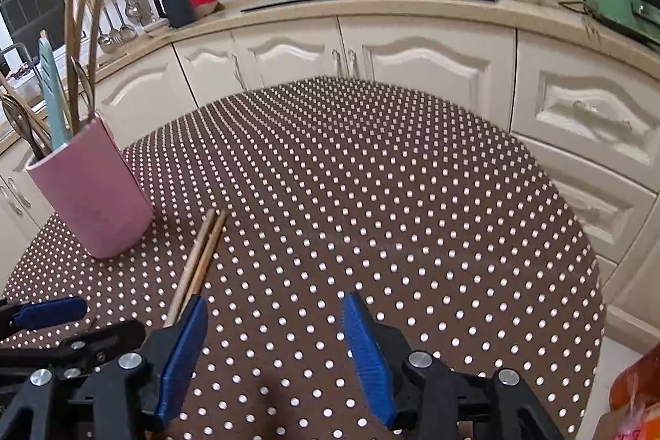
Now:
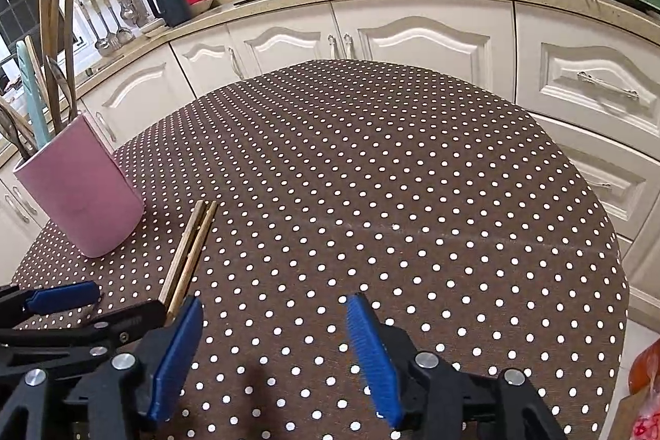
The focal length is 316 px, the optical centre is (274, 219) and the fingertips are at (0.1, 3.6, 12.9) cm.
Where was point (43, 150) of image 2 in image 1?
[60, 151]
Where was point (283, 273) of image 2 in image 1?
[294, 284]
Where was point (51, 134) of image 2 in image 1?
[69, 136]
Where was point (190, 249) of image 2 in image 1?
[201, 256]
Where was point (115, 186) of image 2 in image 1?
[128, 190]
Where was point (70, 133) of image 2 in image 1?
[88, 136]
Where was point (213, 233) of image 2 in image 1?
[224, 242]
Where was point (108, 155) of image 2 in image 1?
[122, 159]
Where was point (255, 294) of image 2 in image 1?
[268, 302]
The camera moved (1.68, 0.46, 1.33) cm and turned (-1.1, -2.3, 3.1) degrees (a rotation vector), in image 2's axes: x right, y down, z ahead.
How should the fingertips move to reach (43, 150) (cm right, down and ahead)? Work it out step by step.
Match in image 1: (60, 151)
Lens distortion: too large to triangulate
Depth: about 17.6 cm
Right of the camera: about -16.4 cm
Down from the camera: about -4.9 cm
From the fingertips = (right, down, depth) - fingertips = (-16.4, -4.9, 17.6) - (0.1, 3.6, 12.9) = (-16.5, -8.5, 4.7) cm
Between the fingers? no
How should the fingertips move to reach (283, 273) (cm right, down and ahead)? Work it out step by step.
Match in image 1: (294, 284)
Lens distortion: small
With the camera's turn undone = (294, 284) rotated by (1.1, 2.3, -3.1) degrees = (310, 276)
Disparity in x = 310 - 283 = 27 px
Pixels from centre = 310 - 274 = 36 px
Depth = (focal length * move right - pixels from centre * move ahead) / disparity = (316 * 1.68 - 36 * 1.33) / 27 = (530.88 - 47.88) / 27 = 483 / 27 = 17.9 cm
Right of the camera = (x - centre x) * depth / focal length = (283 - 274) * 17.9 / 316 = 0.5 cm
Down from the camera = (y - centre y) * depth / focal length = (273 - 219) * 17.9 / 316 = 3.1 cm
From the fingertips = (right, down, depth) - fingertips = (0.5, 3.1, 17.9) - (0.1, 3.6, 12.9) = (0.4, -0.5, 5.0) cm
Between the fingers? no
